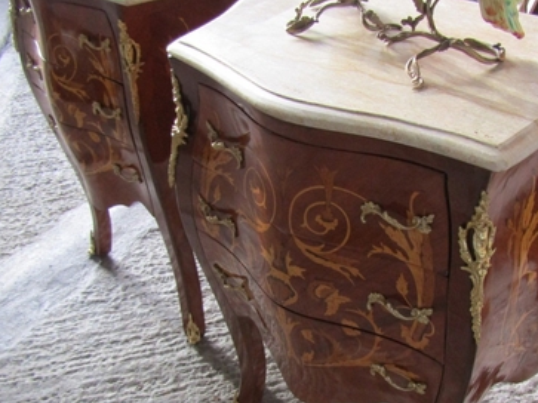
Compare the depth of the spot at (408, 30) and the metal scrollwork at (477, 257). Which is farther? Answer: the spot at (408, 30)
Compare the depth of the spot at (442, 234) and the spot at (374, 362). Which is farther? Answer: the spot at (374, 362)
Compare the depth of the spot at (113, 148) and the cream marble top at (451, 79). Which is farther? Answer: the spot at (113, 148)
